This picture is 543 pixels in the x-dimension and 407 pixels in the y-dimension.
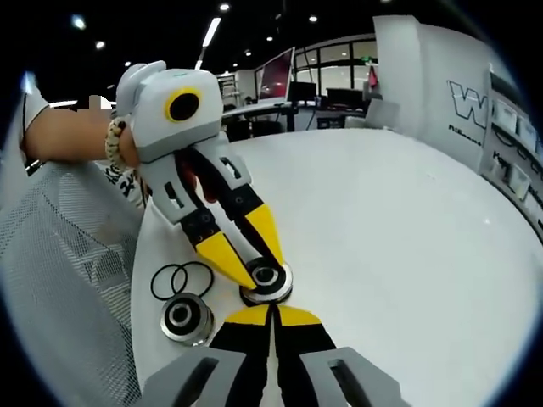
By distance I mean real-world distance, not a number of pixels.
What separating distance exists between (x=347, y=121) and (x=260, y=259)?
2.225 metres

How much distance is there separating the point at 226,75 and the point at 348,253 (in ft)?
19.457

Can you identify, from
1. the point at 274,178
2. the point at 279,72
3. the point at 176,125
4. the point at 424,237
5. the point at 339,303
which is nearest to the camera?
the point at 176,125

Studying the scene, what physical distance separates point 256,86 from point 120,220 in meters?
5.806

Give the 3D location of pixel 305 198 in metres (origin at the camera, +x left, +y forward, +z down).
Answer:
(-0.044, 0.248, -0.024)

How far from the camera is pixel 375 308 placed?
0.377 ft

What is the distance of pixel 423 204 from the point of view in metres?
0.222

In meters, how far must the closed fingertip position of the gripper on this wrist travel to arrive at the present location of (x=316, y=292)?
0.033

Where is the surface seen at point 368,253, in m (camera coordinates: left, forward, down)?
(-0.096, 0.161, 0.038)

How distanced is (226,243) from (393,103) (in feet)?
7.760

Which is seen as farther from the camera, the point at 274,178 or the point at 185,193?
the point at 274,178

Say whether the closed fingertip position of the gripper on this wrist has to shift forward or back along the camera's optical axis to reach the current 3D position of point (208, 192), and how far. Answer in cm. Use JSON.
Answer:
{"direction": "forward", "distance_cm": 4.4}

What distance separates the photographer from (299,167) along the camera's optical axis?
34.0 centimetres

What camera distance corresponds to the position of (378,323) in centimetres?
10.3

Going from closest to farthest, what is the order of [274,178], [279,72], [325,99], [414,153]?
1. [274,178]
2. [414,153]
3. [279,72]
4. [325,99]

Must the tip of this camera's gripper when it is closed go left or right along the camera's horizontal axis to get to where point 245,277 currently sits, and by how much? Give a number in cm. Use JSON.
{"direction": "left", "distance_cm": 2.3}

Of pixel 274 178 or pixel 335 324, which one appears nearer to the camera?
pixel 335 324

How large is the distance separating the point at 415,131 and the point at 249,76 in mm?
4942

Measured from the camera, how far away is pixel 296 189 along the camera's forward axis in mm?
269

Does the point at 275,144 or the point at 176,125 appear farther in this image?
the point at 275,144

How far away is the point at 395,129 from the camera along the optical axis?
1.511 m

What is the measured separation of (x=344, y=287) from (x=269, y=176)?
22.8 centimetres

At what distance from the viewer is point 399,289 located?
0.403 ft

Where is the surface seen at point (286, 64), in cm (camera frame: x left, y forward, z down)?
(-4.9, 49.4, -57.5)

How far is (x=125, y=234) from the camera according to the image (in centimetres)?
20.1

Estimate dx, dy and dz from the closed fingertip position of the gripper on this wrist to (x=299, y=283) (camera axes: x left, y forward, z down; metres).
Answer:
(-0.018, 0.018, -0.005)

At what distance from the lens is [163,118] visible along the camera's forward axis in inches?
3.61
